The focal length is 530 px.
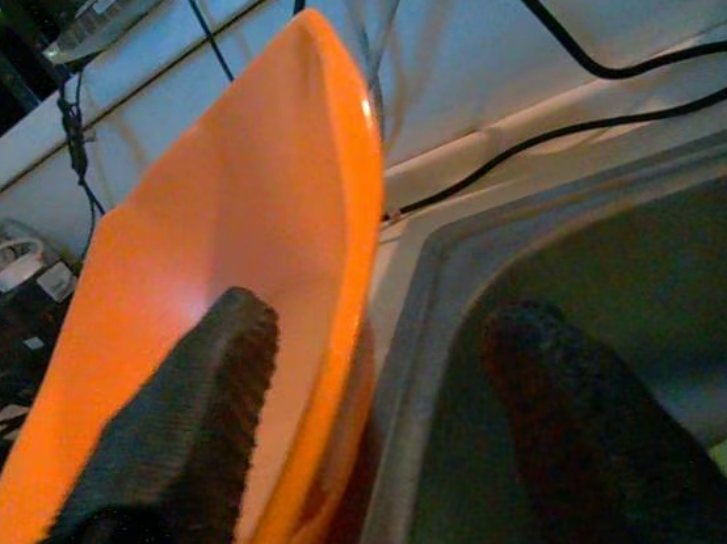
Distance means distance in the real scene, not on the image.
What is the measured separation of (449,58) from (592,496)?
1.215 ft

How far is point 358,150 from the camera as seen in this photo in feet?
0.327

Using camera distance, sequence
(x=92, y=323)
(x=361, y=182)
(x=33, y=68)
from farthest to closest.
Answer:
(x=33, y=68) > (x=92, y=323) > (x=361, y=182)

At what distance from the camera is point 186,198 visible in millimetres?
217

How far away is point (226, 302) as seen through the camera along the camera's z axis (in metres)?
0.097

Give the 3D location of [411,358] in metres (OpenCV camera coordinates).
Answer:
(0.026, 0.048, 0.288)

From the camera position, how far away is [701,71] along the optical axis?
0.337 m

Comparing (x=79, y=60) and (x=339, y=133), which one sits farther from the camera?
(x=79, y=60)

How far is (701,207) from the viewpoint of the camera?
0.976 feet

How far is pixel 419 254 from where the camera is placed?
383 millimetres

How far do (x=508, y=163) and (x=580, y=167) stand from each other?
0.197ft

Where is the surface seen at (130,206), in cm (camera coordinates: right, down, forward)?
(-10.6, -3.0, 23.2)

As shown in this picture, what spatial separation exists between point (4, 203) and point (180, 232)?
0.519 m

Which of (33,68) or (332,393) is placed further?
(33,68)

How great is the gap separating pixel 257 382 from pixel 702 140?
1.074 feet

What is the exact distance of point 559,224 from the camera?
1.064ft

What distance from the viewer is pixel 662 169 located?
313mm

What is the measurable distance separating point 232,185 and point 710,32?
1.055 ft

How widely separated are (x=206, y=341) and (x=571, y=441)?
0.178ft

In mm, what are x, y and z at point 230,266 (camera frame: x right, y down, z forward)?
(-56, -2, 216)

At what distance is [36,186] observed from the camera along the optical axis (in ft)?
1.876

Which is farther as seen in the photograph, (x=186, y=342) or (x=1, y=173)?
(x=1, y=173)

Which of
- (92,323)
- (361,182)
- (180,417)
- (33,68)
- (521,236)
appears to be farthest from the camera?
(33,68)
